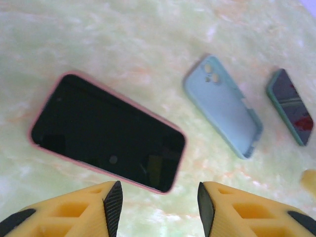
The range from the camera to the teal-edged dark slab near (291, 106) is 36 cm.
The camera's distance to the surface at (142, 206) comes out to 20 cm.
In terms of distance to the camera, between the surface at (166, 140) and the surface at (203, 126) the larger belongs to the surface at (203, 126).
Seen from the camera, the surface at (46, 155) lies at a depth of 17 cm.
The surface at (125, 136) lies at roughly 19 cm from the camera.
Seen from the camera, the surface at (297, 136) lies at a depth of 36 cm.
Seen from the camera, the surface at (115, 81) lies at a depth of 21 cm.
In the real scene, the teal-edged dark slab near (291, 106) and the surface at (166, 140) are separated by 28 cm, point to point.
